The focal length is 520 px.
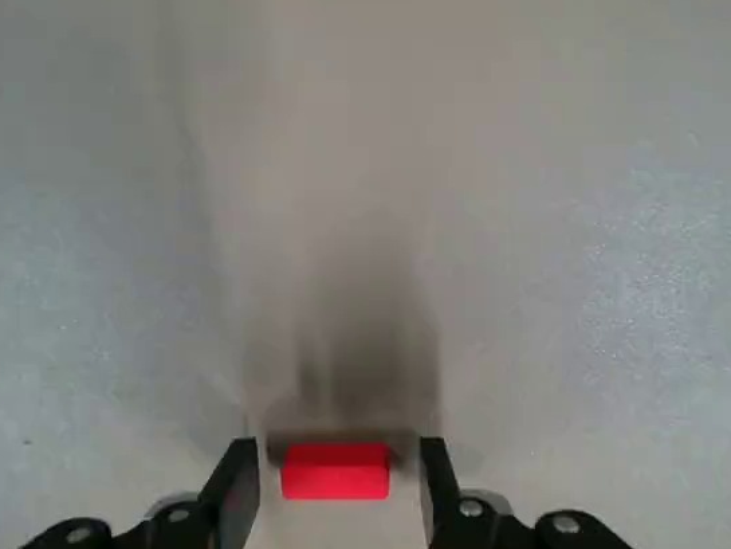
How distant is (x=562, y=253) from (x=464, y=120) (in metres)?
0.045

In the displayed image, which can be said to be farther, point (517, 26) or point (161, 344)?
point (161, 344)

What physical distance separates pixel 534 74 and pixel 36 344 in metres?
0.163

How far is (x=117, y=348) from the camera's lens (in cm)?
15.7

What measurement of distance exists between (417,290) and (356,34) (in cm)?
7.0

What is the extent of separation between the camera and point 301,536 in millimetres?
168

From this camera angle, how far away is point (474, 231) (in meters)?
0.143

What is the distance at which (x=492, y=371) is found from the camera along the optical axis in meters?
0.152

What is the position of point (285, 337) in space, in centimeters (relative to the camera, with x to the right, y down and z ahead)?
(-2.4, 1.9, 15.3)

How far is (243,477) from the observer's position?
131 mm

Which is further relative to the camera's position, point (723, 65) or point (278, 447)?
point (278, 447)

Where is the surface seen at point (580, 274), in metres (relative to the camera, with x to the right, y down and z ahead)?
(0.060, 0.000, 0.144)

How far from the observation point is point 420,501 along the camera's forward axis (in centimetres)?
15.7

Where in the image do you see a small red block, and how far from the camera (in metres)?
(335,471), 0.151 metres

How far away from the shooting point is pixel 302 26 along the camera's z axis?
0.134 m

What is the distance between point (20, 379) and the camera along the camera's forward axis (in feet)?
0.528

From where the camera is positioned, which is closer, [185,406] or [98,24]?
[98,24]

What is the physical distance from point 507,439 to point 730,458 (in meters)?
0.067
